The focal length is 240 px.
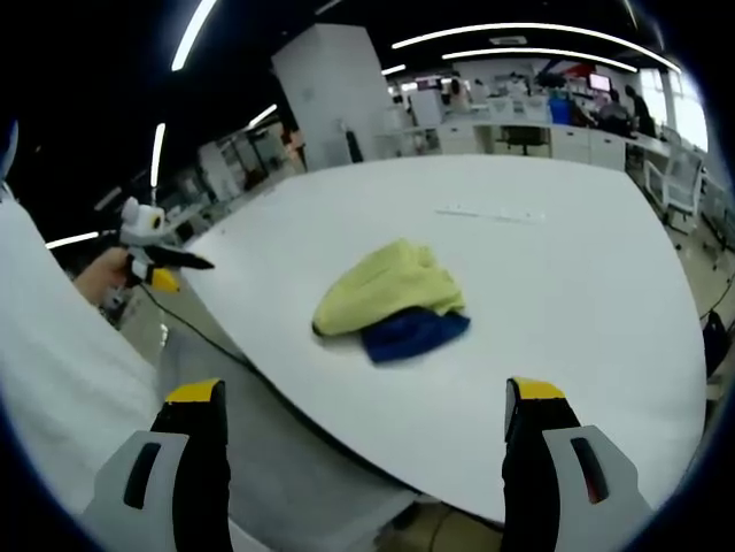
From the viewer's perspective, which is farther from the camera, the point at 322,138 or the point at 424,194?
the point at 322,138

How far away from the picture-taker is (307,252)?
2.285ft

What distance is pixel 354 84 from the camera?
2.44 meters

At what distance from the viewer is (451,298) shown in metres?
0.35

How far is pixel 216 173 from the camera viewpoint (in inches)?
175.11

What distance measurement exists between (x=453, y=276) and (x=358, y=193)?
0.66m

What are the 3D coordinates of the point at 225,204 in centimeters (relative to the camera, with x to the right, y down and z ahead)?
(-317.0, -165.7, 481.0)

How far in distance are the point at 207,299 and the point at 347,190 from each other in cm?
74.4

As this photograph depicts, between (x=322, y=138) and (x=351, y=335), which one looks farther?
(x=322, y=138)

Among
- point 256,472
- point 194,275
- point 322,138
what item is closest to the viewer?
point 256,472

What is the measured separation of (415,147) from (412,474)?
3810 mm

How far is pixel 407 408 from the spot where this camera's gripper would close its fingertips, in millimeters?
192

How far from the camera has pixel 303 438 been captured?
0.30 meters

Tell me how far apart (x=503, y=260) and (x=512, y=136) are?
3.19 meters

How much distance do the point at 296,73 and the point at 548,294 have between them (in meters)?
3.76

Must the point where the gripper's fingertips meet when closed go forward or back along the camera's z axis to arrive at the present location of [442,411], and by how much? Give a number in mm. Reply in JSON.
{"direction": "forward", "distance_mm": 129}

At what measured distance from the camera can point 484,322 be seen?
0.34 metres

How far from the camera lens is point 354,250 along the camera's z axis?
0.62 m

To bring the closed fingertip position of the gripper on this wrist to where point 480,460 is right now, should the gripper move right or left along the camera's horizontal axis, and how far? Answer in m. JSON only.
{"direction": "right", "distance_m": 0.119}

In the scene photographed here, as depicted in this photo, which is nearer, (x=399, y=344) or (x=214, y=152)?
(x=399, y=344)

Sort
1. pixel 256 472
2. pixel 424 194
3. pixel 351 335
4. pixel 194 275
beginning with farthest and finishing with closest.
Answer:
pixel 194 275 → pixel 424 194 → pixel 351 335 → pixel 256 472

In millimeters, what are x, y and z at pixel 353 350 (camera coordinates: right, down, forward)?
(-17, 119, 379)

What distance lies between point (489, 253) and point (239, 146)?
597.0 centimetres

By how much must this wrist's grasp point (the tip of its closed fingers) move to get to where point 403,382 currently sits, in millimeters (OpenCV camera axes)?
(43, 89, 180)

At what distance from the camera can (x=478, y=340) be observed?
12.41 inches

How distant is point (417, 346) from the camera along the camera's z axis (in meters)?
0.32

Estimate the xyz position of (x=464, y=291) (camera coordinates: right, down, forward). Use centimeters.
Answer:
(17.4, 2.6, 39.6)
